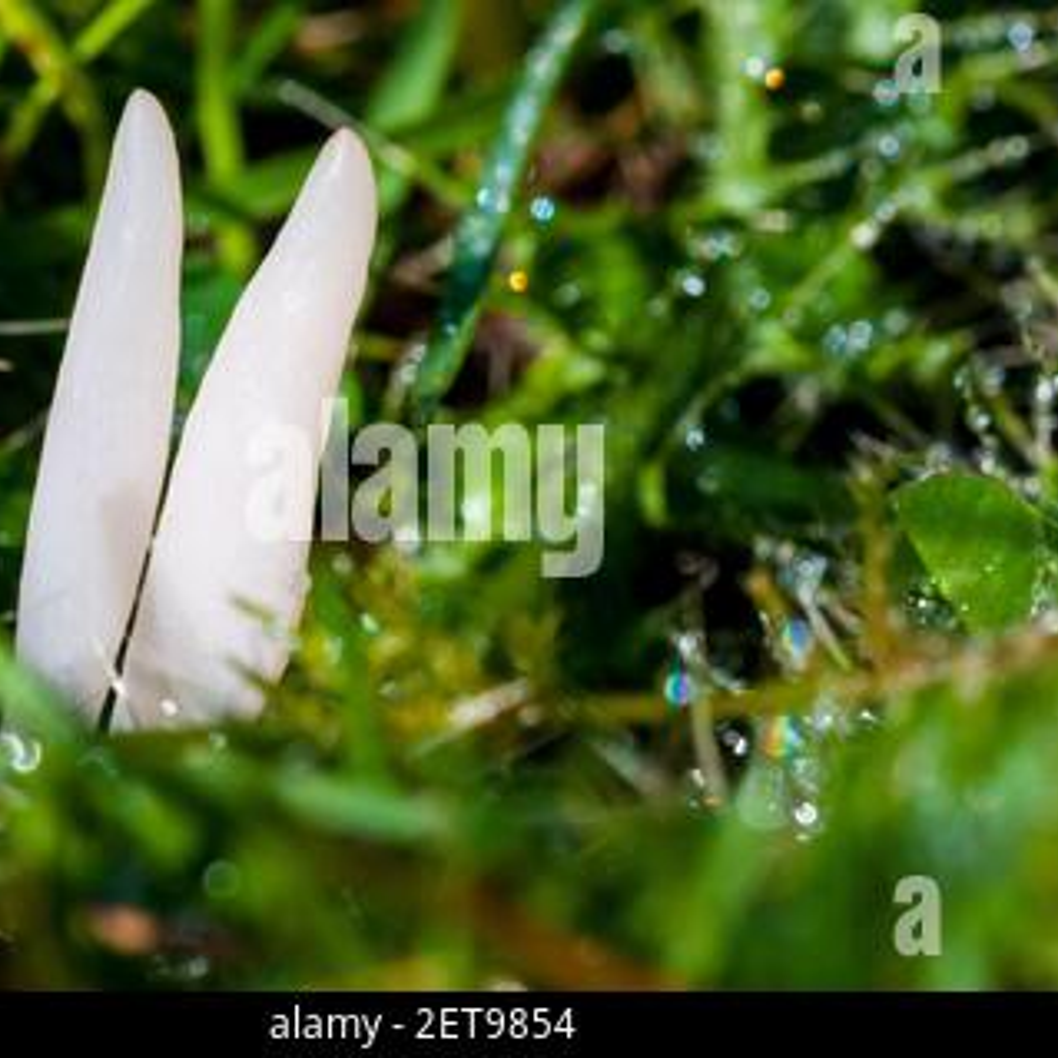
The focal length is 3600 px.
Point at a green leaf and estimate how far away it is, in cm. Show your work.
Pixel: (976, 545)
Endpoints: (926, 479), (1026, 615)
Span in the image = √((1026 - 926)² + (615 - 479)²) = 169 px
Real span ≈ 1.2 cm
Depth = focal length · real span / span in the image = 3600 · 1.2 / 169 = 25.6 cm
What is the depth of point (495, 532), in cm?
29.8
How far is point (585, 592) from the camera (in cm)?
29.8
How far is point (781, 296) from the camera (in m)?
0.32
